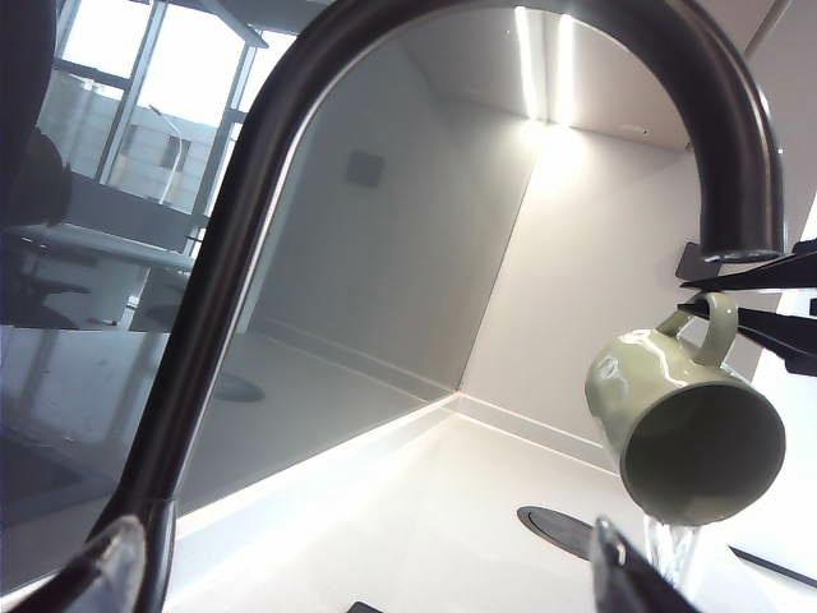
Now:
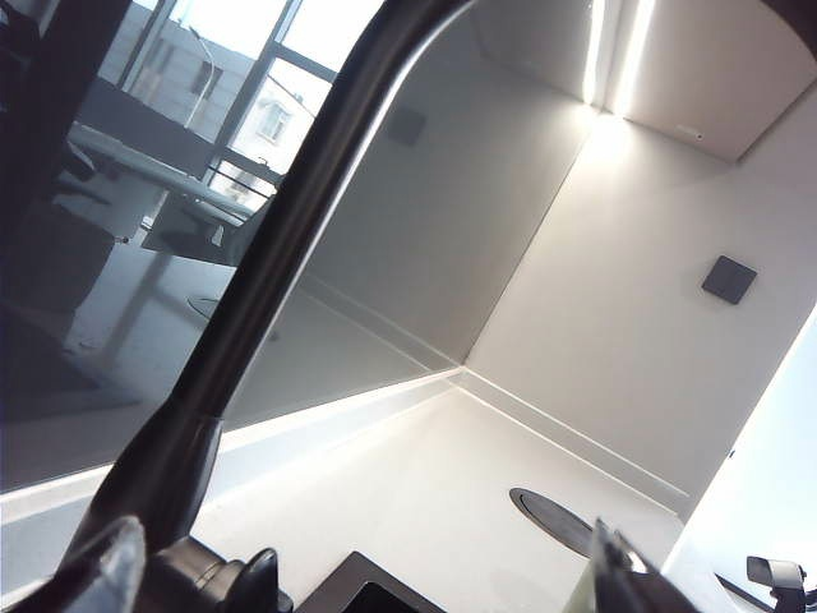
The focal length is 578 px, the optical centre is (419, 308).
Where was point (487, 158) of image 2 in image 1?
[438, 188]
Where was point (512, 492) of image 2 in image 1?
[520, 512]
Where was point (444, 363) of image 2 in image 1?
[438, 391]
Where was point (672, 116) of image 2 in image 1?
[613, 119]
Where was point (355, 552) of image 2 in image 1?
[358, 602]
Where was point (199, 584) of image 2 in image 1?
out of view
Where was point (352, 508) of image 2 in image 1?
[355, 558]
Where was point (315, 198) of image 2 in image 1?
[231, 269]
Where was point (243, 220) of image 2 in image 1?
hidden
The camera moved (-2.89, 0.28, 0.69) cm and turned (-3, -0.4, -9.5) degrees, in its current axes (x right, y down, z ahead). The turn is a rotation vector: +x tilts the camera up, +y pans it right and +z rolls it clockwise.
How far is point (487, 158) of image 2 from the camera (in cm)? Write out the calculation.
Same point in image 1: (438, 188)
Lens distortion: small
Without the rotation = (438, 188) rotated by (3, 0.4, 9.5) degrees = (465, 161)
Shift in x = 465 - 487 = -22 px
Pixels from centre = 465 - 419 = 46 px
Depth = (focal length * move right - pixels from centre * move ahead) / shift = (578 * (-2.89) - 46 * 0.69) / (-22) = (-1670.42 - 31.74) / (-22) = -1702.16 / (-22) = 77.4 cm
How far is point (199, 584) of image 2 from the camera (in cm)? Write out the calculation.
Same point in image 1: out of view, so can't triangulate
Estimated depth: about 22.4 cm
